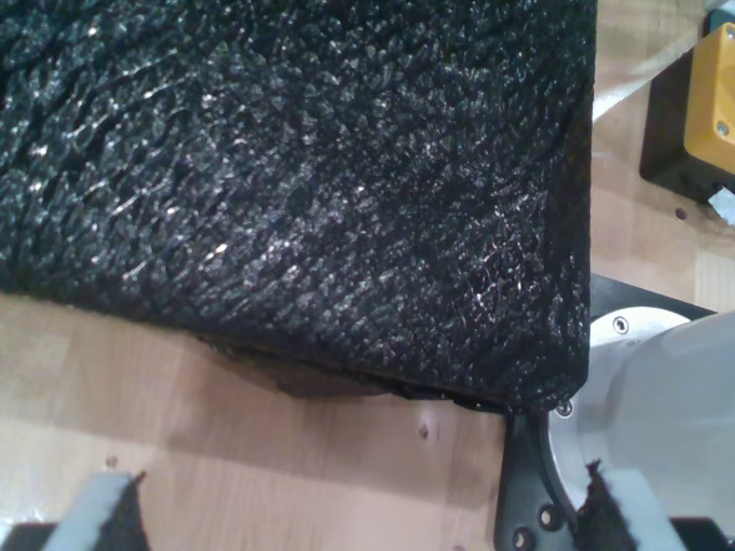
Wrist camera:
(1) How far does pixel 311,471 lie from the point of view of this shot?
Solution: 0.324 meters.
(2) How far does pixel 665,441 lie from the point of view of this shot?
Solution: 0.300 meters.
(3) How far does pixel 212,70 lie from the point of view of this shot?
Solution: 0.250 meters.
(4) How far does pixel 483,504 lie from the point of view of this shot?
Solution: 0.345 meters.
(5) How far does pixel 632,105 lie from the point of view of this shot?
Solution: 0.430 meters.
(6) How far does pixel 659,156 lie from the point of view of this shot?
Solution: 0.407 meters.
